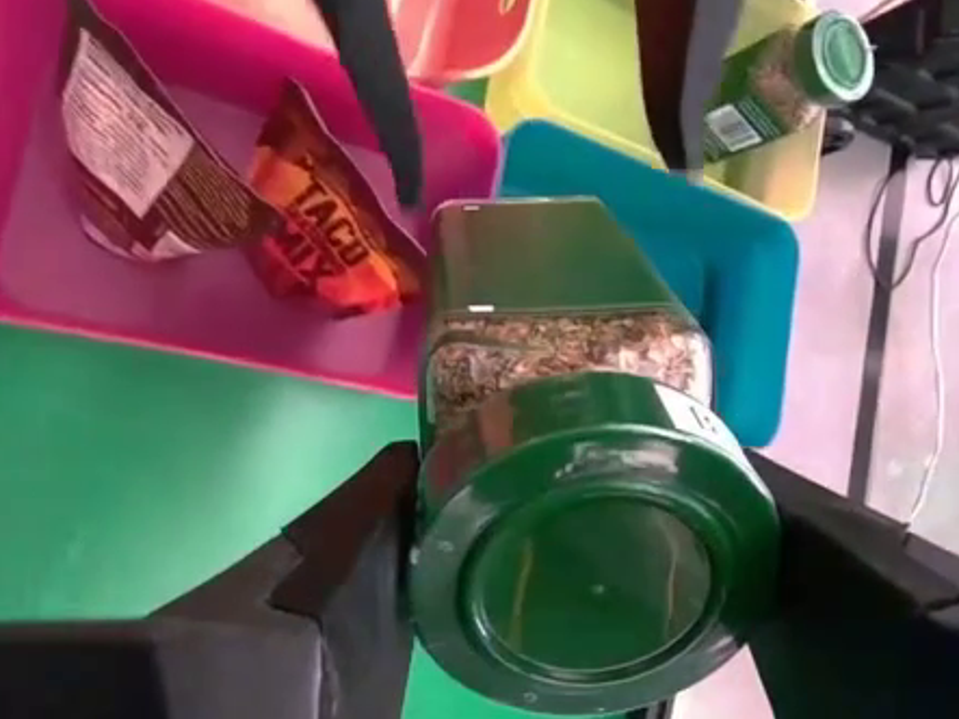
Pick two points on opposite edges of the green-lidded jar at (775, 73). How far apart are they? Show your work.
Physical size ≈ 4.9 cm
Edges: (759, 42), (802, 127)
Size in the image = √((802 − 759)² + (127 − 42)²) = 95 px
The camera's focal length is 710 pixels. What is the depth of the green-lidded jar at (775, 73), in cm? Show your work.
Depth = focal length × physical size ÷ size in the image = 710 × 4.9 ÷ 95 = 36.6 cm
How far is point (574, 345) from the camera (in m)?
0.096
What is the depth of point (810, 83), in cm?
34.2
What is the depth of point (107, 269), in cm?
28.6
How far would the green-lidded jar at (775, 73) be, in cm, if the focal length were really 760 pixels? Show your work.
Depth = focal length × physical size ÷ size in the image = 760 × 4.9 ÷ 95 = 39.2 cm
